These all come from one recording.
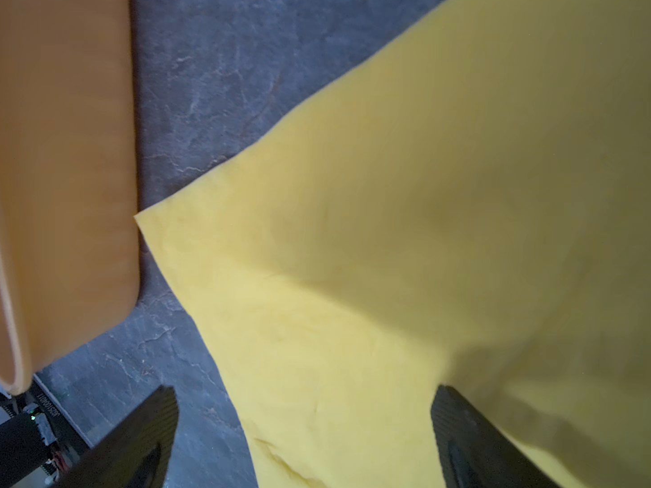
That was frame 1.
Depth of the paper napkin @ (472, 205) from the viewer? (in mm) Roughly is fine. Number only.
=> 89
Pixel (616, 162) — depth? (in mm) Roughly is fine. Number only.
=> 74
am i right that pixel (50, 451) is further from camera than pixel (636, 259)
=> Yes
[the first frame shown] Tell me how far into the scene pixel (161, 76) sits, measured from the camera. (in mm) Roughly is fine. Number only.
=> 135
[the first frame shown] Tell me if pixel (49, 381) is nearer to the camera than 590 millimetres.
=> Yes
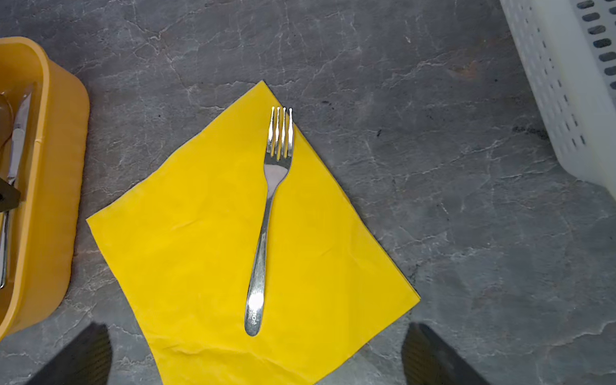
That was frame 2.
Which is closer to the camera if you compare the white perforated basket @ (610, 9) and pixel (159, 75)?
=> white perforated basket @ (610, 9)
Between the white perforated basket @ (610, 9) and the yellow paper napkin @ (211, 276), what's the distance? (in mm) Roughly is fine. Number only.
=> 339
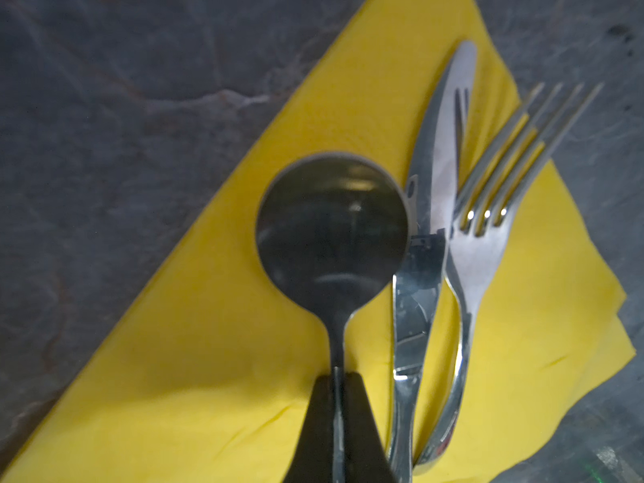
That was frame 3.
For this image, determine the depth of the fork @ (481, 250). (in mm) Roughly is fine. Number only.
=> 83
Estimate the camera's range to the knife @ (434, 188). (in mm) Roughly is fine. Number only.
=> 71
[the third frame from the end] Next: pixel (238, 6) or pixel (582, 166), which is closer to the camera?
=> pixel (582, 166)
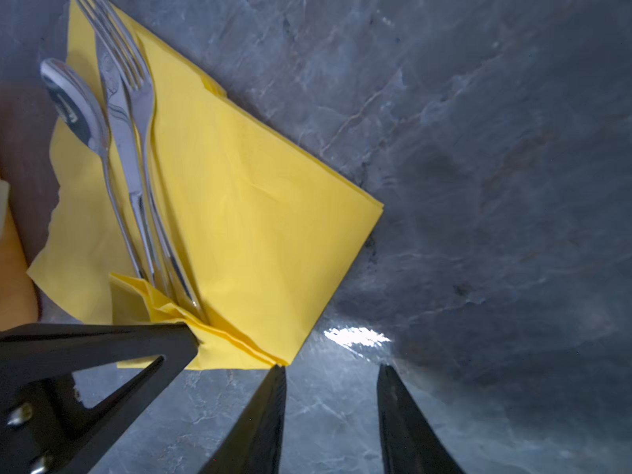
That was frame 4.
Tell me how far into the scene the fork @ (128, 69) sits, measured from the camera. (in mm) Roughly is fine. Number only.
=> 137
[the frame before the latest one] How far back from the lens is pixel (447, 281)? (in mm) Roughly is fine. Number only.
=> 86
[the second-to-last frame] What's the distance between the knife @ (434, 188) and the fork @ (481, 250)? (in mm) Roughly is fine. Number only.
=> 28
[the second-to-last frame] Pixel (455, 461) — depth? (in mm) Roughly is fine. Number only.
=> 138
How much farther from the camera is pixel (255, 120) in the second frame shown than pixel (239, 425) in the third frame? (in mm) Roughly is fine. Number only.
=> 192
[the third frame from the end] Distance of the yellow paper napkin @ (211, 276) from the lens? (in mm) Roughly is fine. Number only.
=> 281
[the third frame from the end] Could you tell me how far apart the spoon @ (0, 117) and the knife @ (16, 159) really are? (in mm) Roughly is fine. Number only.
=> 46
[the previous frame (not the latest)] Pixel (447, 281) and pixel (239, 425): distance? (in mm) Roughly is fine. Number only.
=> 84
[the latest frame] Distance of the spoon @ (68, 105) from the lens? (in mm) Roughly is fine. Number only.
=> 147
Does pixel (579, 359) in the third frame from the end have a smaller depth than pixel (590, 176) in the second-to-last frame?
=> No
